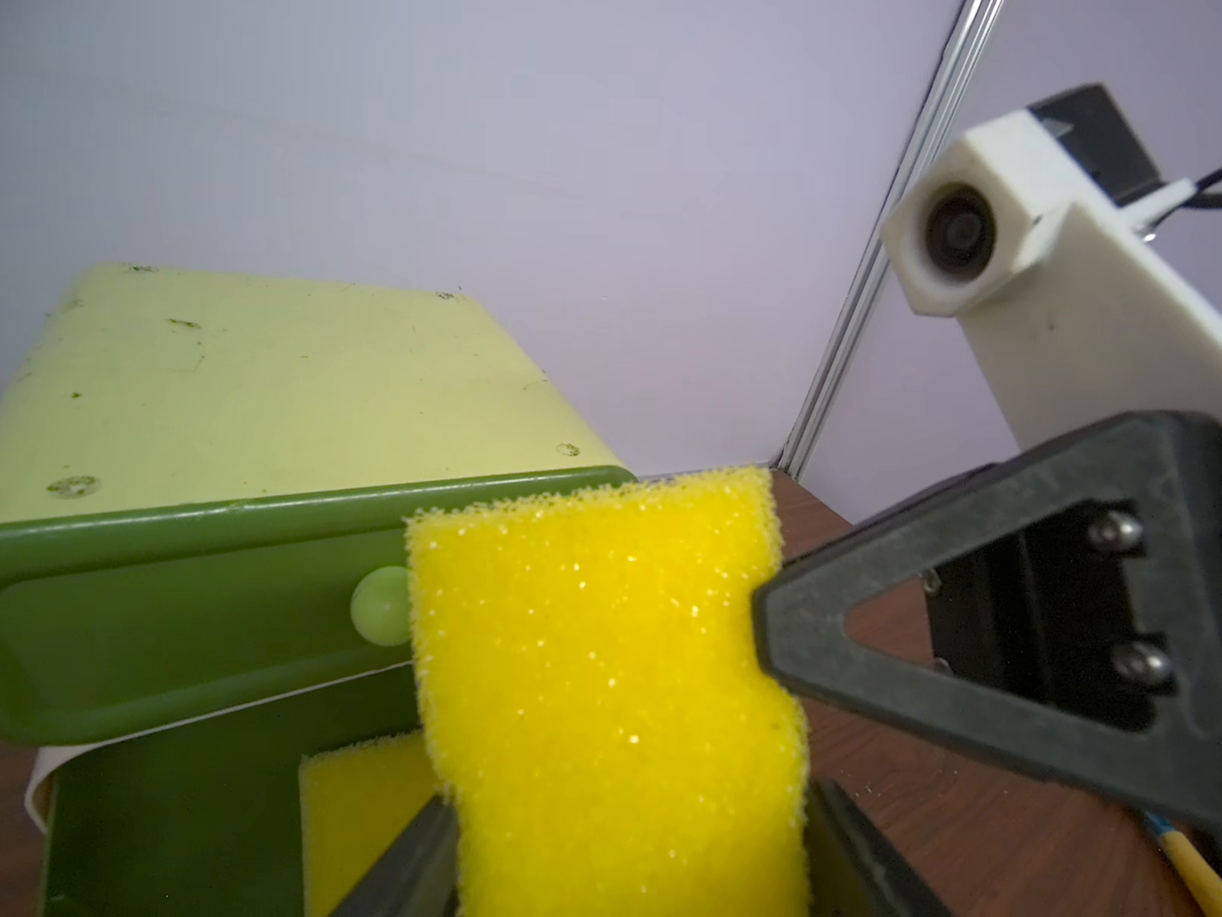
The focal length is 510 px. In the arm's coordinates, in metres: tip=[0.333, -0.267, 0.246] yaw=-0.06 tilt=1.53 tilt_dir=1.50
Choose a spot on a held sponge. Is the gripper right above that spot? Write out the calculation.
Held sponge: pixel (613, 675)
Where the gripper would land: (632, 784)
Error right in the image: about -0.010 m
Error up in the image: about -0.004 m
Image right, in the arm's axes = (cos(yaw), sin(yaw)) = (cos(-0.06), sin(-0.06)) = (0.998, -0.060)
Image up, in the arm's axes = (-sin(yaw), cos(yaw)) = (0.060, 0.998)
Move = error right * image right + error up * image up = -0.010 * (0.998, -0.060) + (-0.004) * (0.060, 0.998) = (-0.010, -0.003) m
Target = tip + move = (0.333, -0.267) + (-0.010, -0.003) = (0.323, -0.270) m
Length of the move = sqrt((-0.010)^2 + (-0.003)^2) = 0.010 m
Lined up (within 0.02 m)? 0.010 < 0.02, so yes
